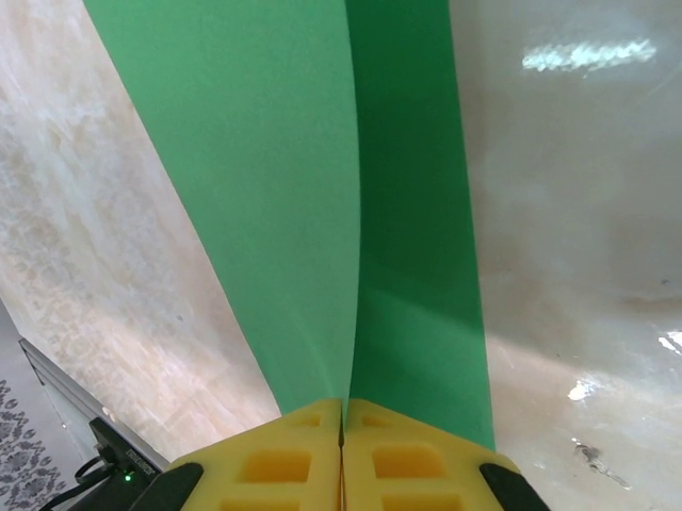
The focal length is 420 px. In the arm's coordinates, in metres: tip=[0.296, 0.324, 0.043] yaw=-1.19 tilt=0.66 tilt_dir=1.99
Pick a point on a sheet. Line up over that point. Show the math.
Sheet: pixel (277, 213)
Going straight down, the gripper lands at: (408, 351)
Gap right in the image ≈ -0.047 m
Gap up in the image ≈ 0.028 m
Image right, in the arm's axes = (cos(yaw), sin(yaw)) = (cos(-1.19), sin(-1.19)) = (0.372, -0.928)
Image up, in the arm's axes = (-sin(yaw), cos(yaw)) = (0.928, 0.372)
Move = gap right · image right + gap up · image up = -0.047 · (0.372, -0.928) + 0.028 · (0.928, 0.372) = (0.009, 0.054) m
New position = tip + move = (0.296, 0.324) + (0.009, 0.054) = (0.305, 0.378) m
Length of the move = √(0.009² + 0.054²) = 0.055 m
Lined up to begin with (within 0.02 m)? 0.055 ≥ 0.02, so no
